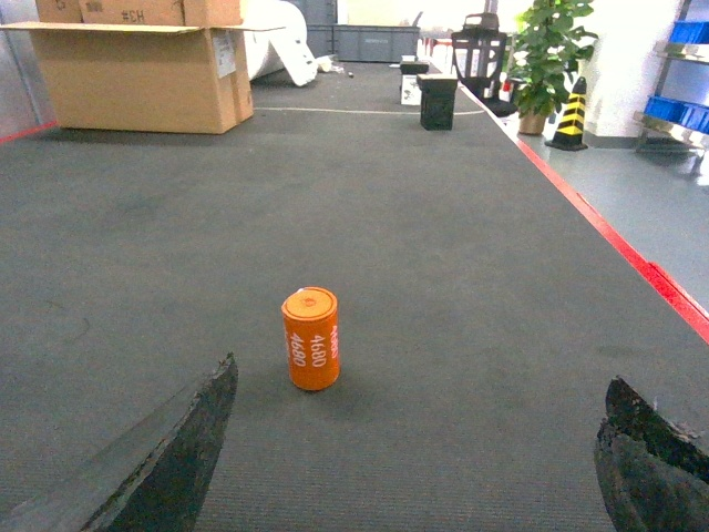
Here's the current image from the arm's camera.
Which sits further from the lens, the orange cap near (x=311, y=338) or point (x=582, y=225)? -> Point (x=582, y=225), I'd say.
In terms of depth, which comes first from the camera: point (x=383, y=119) or point (x=271, y=392)? -> Point (x=271, y=392) is the nearer one.
What's the distance from my viewpoint to point (x=371, y=151)? Measure in millimeters. -> It's roughly 1048 mm from the lens.
Say the depth of point (x=89, y=499). Measure in millimeters. -> Depth: 62 mm.
Which is closer to where the photo was taken from, point (x=208, y=96) or point (x=318, y=450)? -> Should be point (x=318, y=450).
